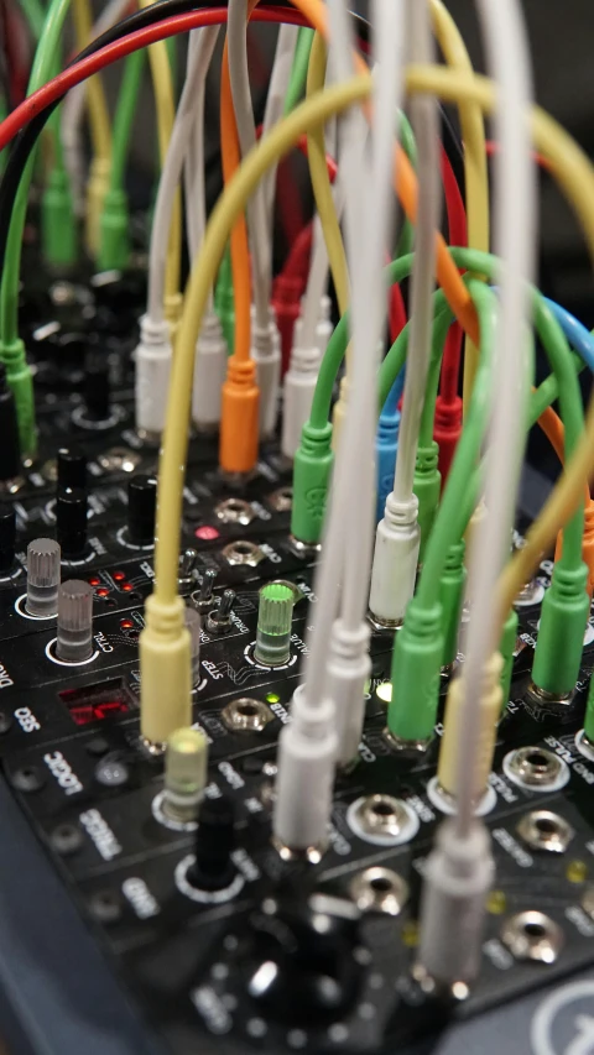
The camera sees the cable plug near x=306, y=776 at a depth of 11 inches.
Looking through the camera, the surface at x=405, y=533 is about 13 inches away.
Taking depth into account, the black knob near x=305, y=957 and the cable plug near x=306, y=776 are 1 inch apart.
